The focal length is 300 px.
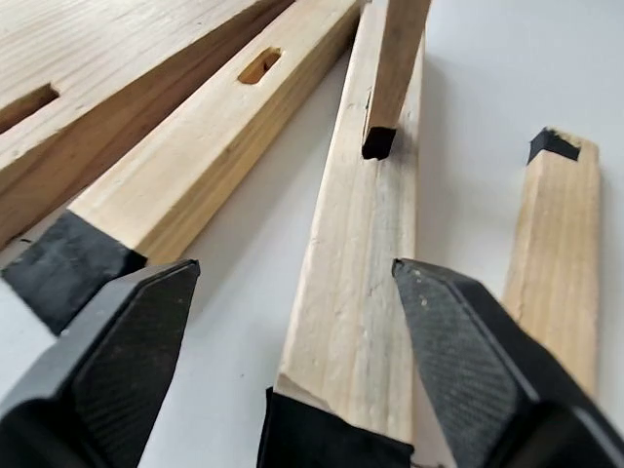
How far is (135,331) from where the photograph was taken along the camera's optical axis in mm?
64

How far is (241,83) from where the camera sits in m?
0.13

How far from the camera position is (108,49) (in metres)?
0.13

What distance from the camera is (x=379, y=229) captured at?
0.344ft

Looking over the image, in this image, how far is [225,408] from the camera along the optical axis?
9.1cm

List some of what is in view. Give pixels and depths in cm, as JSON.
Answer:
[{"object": "black-tipped leg", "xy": [361, 293], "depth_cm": 9.4}]

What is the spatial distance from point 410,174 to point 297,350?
80 millimetres

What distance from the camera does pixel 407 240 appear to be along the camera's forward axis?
0.10m

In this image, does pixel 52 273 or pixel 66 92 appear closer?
pixel 52 273

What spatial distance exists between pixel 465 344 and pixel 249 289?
0.239 ft

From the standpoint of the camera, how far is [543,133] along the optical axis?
0.13m

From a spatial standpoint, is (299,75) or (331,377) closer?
(331,377)

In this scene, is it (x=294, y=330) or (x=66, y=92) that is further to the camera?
(x=66, y=92)

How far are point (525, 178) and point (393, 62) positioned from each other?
0.316 feet

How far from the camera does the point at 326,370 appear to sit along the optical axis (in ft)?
0.27

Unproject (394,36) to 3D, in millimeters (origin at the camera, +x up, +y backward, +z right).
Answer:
(56, -77, 23)

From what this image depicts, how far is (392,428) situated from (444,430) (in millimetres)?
12

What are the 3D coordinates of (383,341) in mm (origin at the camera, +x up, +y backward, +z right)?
(-27, -87, 23)
